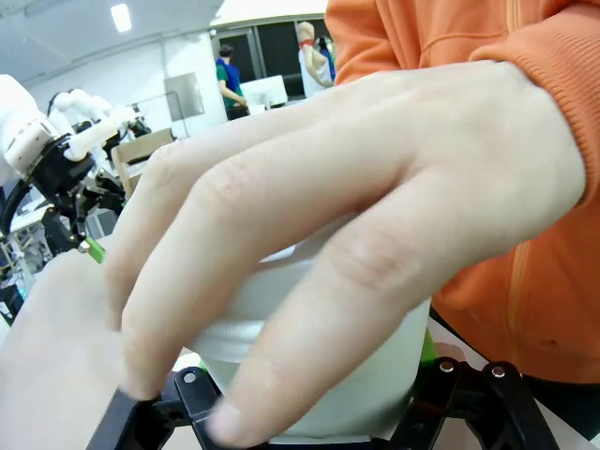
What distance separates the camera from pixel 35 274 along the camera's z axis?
1787 mm

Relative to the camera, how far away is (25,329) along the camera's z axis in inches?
17.34

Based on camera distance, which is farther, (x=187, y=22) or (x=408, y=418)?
(x=187, y=22)

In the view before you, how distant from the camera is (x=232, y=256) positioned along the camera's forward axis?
2.64 inches

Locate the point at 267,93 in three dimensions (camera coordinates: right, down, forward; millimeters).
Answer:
(-483, -2075, 4771)

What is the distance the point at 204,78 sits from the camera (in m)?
5.689

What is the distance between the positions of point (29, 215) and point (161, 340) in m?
2.534

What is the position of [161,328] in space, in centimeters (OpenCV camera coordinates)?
(-3.1, 2.1, 6.9)

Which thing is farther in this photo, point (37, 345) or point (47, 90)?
point (47, 90)

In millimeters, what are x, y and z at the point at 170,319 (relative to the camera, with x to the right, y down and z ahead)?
(-28, 19, 69)

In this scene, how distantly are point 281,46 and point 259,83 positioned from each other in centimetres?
208.7

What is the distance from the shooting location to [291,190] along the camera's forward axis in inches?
2.62

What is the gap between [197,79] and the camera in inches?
221.81

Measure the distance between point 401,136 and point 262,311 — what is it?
1.92 inches

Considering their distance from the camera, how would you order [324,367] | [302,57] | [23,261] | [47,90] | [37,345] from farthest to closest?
[47,90] → [302,57] → [23,261] → [37,345] → [324,367]

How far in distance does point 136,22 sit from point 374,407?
5.404 meters

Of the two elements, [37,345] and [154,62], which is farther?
[154,62]

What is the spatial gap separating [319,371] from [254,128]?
0.060m

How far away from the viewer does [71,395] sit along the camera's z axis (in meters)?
0.302

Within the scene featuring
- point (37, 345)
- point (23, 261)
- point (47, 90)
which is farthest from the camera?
point (47, 90)

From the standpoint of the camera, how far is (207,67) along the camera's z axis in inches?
222.43

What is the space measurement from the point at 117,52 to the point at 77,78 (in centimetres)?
85.7

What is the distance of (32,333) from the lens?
1.408 ft
